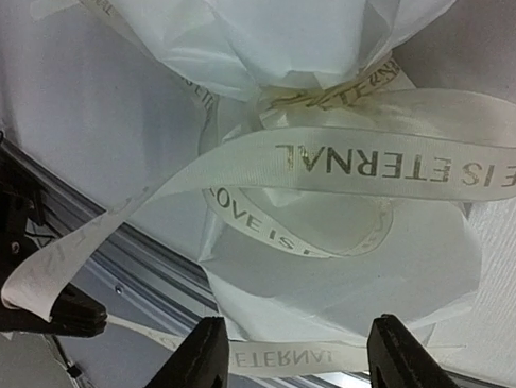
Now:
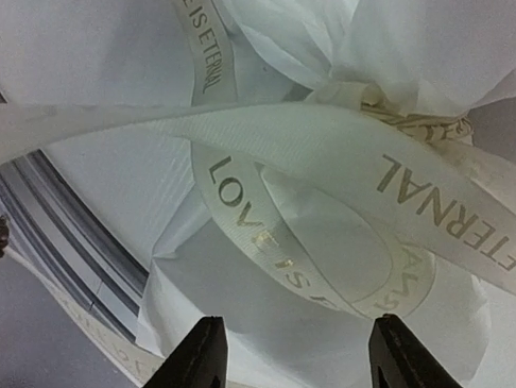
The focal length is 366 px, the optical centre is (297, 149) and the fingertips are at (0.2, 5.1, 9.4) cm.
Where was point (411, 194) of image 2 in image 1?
[314, 160]
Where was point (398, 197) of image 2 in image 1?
[306, 167]
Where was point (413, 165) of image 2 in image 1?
[302, 140]
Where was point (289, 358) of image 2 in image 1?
[315, 307]
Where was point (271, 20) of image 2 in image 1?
[210, 68]
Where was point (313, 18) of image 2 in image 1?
[228, 56]
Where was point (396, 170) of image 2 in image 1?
[292, 150]
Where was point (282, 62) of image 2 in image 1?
[232, 92]
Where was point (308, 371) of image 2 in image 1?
[335, 314]
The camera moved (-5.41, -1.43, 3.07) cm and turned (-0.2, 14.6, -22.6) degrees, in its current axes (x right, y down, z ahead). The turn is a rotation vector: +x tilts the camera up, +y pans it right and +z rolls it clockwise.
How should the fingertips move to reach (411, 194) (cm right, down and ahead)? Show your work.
Same point in image 1: (314, 160)
Lens distortion: small
With the camera's turn undone = (314, 160) rotated by (0.2, -14.6, 22.6) degrees = (217, 146)
Parallax in x = 217 - 411 = -194 px
Pixels from centre = 217 - 297 = -80 px
Depth = (focal length * move right - pixels from centre * move ahead) / parallax = (366 * (-5.41) - (-80) * 3.07) / (-194) = (-1980.06 - (-245.6)) / (-194) = -1734.46 / (-194) = 8.9 cm
Right of the camera = (x - centre x) * depth / focal length = (411 - 297) * 8.9 / 366 = 2.8 cm
Down from the camera = (y - centre y) * depth / focal length = (194 - 149) * 8.9 / 366 = 1.1 cm
From the fingertips = (right, down, depth) - fingertips = (2.8, 1.1, 8.9) - (0.2, 5.1, 9.4) = (2.6, -4.0, -0.5) cm
Would the fingertips close on that exact spot? no
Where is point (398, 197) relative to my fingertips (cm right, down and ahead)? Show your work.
Same point in image 1: (306, 167)
Lens distortion: small
With the camera's turn undone = (306, 167) rotated by (0.2, -14.6, 22.6) degrees = (206, 150)
Parallax in x = 206 - 398 = -192 px
Pixels from centre = 206 - 297 = -91 px
Depth = (focal length * move right - pixels from centre * move ahead) / parallax = (366 * (-5.41) - (-91) * 3.07) / (-192) = (-1980.06 - (-279.37)) / (-192) = -1700.69 / (-192) = 8.9 cm
Right of the camera = (x - centre x) * depth / focal length = (398 - 297) * 8.9 / 366 = 2.5 cm
Down from the camera = (y - centre y) * depth / focal length = (197 - 149) * 8.9 / 366 = 1.2 cm
From the fingertips = (right, down, depth) - fingertips = (2.5, 1.2, 8.9) - (0.2, 5.1, 9.4) = (2.3, -3.9, -0.5) cm
Would the fingertips close on that exact spot? no
